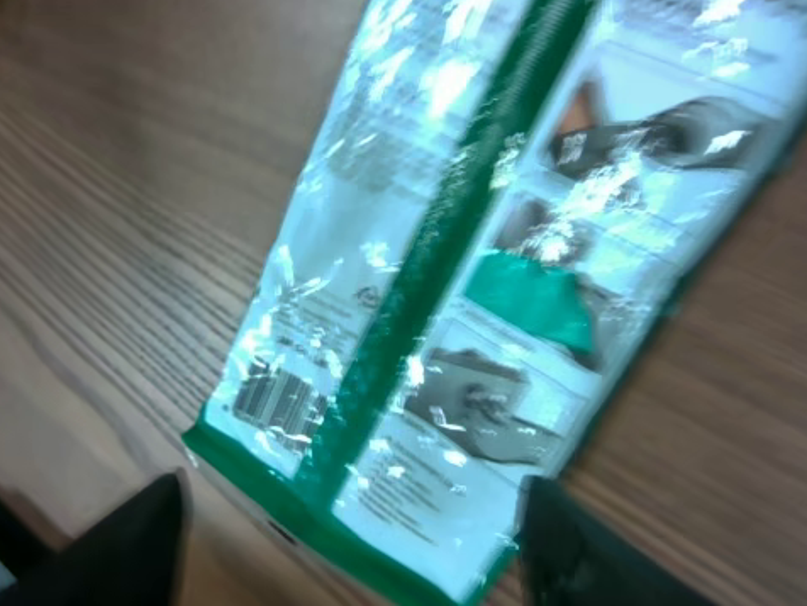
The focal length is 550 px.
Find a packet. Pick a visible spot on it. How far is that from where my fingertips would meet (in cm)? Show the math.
Where the fingertips would meet: pixel (351, 501), depth ≈ 9.5 cm
Packet: pixel (558, 131), depth ≈ 16.7 cm
Forward = object depth - fingertip depth = 16.7 - 9.5 = 7.2 cm
Right of the fingertips ≈ 6.3 cm
Down from the fingertips ≈ -8.6 cm
Straight-line distance = √(forward² + right² + down²) = √(7.2² + 6.3² + (-8.6)²) = 12.9 cm
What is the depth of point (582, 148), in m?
0.164
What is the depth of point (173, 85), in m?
0.243
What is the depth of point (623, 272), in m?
0.163
